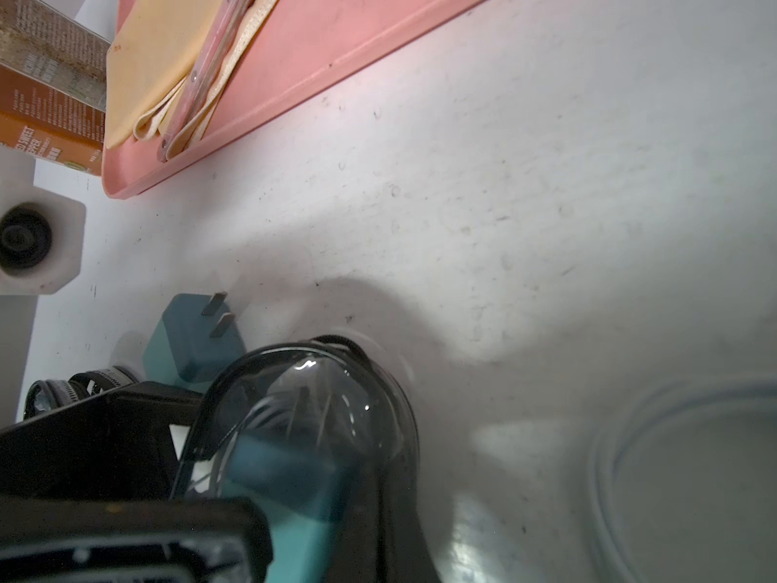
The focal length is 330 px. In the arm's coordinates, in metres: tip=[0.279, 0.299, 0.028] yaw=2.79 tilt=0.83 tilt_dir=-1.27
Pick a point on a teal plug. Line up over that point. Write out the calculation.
Teal plug: at (195, 343)
Going straight down, the gripper lands at: (412, 456)
Offset right in the image ≈ -0.099 m
Offset up in the image ≈ 0.034 m
Image right, in the arm's axes = (cos(yaw), sin(yaw)) = (cos(2.79), sin(2.79)) = (-0.939, 0.344)
Image up, in the arm's axes = (-sin(yaw), cos(yaw)) = (-0.344, -0.939)
Move = offset right * image right + offset up * image up = -0.099 * (-0.939, 0.344) + 0.034 * (-0.344, -0.939) = (0.081, -0.066) m
New position = tip + move = (0.279, 0.299) + (0.081, -0.066) = (0.360, 0.233) m
Distance to move = sqrt(0.081^2 + (-0.066)^2) = 0.104 m
Lined up already (within 0.02 m)? 0.104 >= 0.02, so no
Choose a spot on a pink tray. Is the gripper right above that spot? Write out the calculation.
Pink tray: at (338, 35)
Going straight down, the gripper lands at: (412, 456)
Offset right in the image ≈ -0.031 m
Offset up in the image ≈ 0.162 m
Image right, in the arm's axes = (cos(yaw), sin(yaw)) = (cos(2.79), sin(2.79)) = (-0.939, 0.344)
Image up, in the arm's axes = (-sin(yaw), cos(yaw)) = (-0.344, -0.939)
Move = offset right * image right + offset up * image up = -0.031 * (-0.939, 0.344) + 0.162 * (-0.344, -0.939) = (-0.027, -0.163) m
New position = tip + move = (0.279, 0.299) + (-0.027, -0.163) = (0.252, 0.136) m
Distance to move = sqrt((-0.027)^2 + (-0.163)^2) = 0.165 m
Lined up (within 0.02 m)? 0.165 >= 0.02, so no
